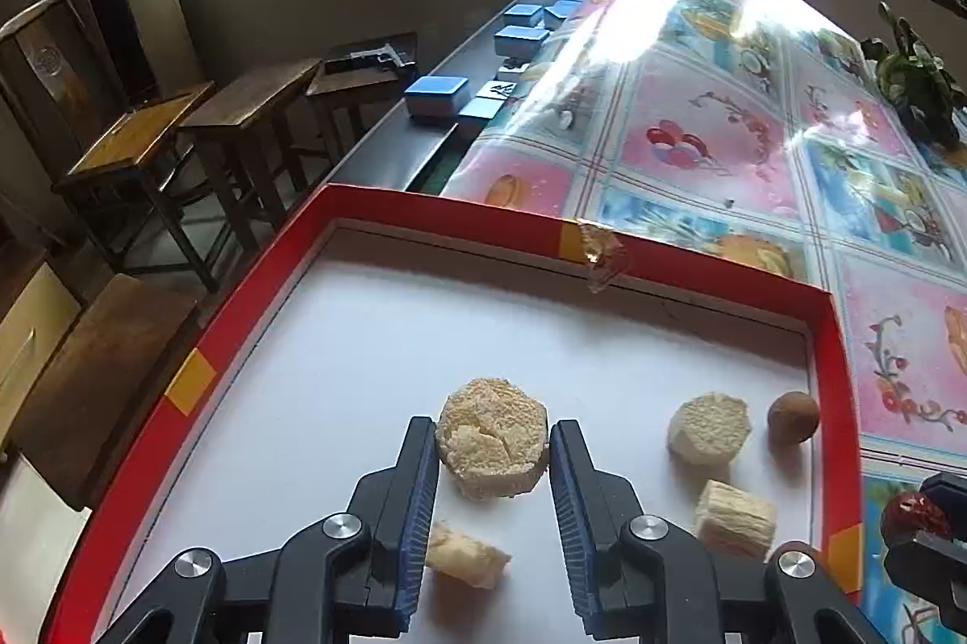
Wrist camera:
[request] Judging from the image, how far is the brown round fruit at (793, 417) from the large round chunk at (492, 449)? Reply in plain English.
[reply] Best guess: 13.0 cm.
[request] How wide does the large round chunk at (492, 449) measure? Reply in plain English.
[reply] Around 2.6 cm, I'd say.
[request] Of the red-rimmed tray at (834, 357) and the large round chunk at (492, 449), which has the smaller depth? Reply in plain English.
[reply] It looks like the large round chunk is nearer.
